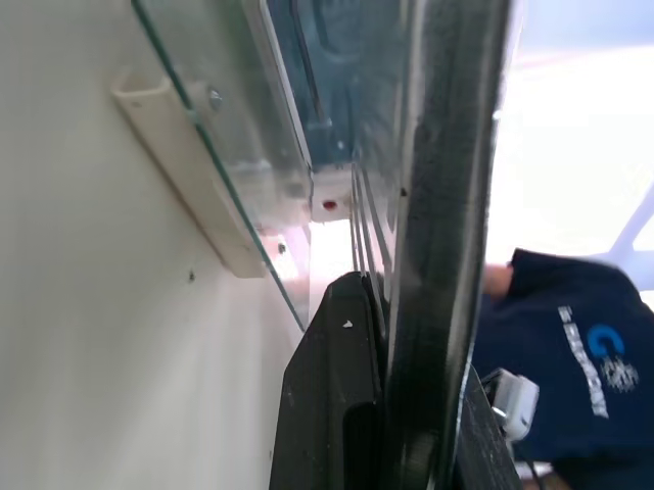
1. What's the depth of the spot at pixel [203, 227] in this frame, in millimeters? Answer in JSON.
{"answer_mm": 216}
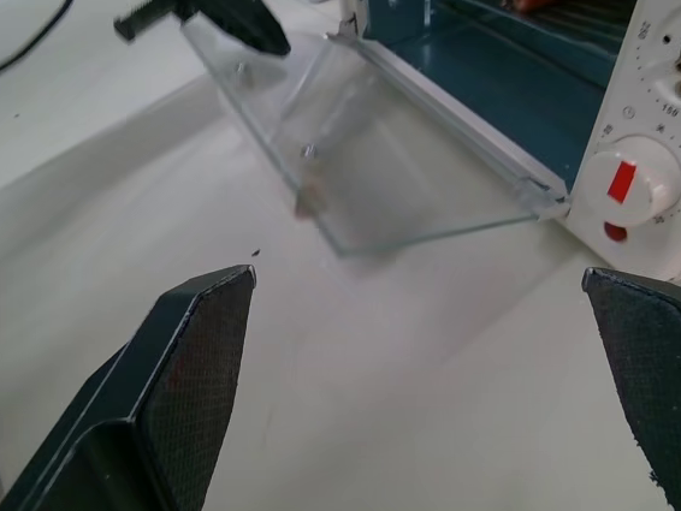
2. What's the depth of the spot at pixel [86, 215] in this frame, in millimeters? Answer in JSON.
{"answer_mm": 355}
